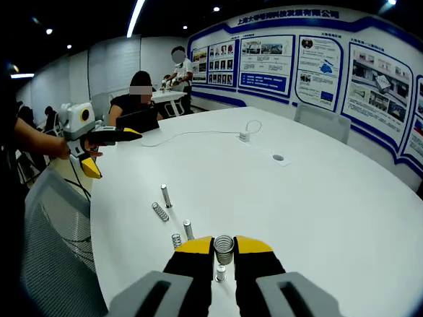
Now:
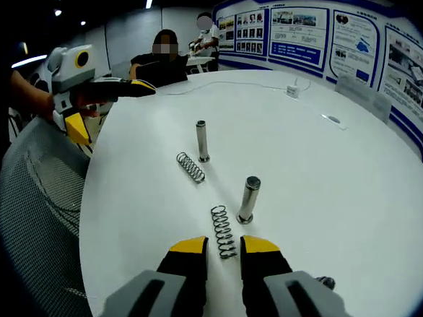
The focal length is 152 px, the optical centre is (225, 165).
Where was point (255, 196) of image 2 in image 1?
[189, 229]
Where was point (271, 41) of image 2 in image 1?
[240, 72]
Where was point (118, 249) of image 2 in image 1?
[122, 260]
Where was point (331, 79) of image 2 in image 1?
[297, 104]
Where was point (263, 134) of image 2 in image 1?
[209, 184]
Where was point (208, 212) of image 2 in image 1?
[171, 238]
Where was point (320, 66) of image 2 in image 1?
[286, 93]
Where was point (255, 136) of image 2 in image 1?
[204, 186]
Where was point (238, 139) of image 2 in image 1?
[191, 189]
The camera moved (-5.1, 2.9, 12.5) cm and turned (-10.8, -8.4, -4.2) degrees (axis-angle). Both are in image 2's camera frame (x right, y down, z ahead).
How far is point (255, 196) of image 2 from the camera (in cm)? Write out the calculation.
In image 1: (189, 229)
Lens distortion: too large to triangulate
Depth by eye ≈ 11.5 cm
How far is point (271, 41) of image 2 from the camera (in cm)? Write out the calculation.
In image 1: (240, 72)
Lens distortion: too large to triangulate
Depth by eye ≈ 197.7 cm
